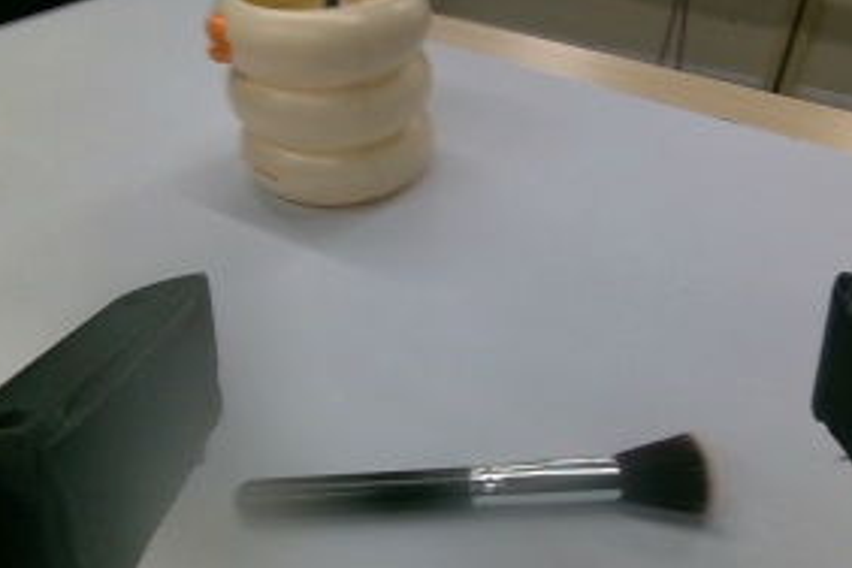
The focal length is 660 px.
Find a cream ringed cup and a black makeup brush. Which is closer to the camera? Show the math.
Cream ringed cup: at (327, 77), depth ≈ 28.3 cm
Black makeup brush: at (478, 481), depth ≈ 20.4 cm
Comparison: 20.4 < 28.3
Closer: black makeup brush
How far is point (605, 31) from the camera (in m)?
1.566
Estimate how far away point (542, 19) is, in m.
1.631
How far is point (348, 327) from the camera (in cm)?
26.9
